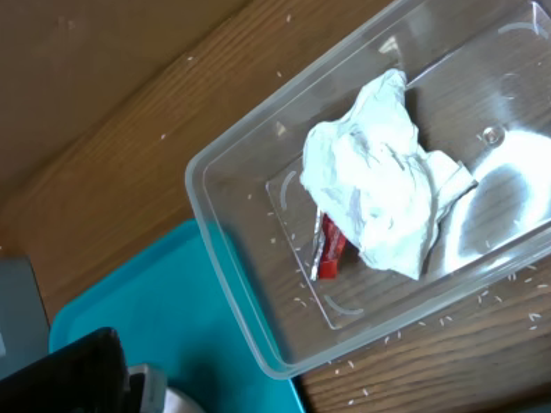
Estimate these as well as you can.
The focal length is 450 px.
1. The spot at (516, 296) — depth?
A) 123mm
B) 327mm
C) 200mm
B
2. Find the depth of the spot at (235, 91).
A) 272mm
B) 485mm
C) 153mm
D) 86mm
B
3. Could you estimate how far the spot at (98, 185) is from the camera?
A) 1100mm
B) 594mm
B
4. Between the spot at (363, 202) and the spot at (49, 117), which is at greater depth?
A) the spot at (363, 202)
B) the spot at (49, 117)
B
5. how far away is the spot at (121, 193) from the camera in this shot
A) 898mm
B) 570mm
B
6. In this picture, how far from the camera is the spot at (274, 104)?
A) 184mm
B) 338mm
B
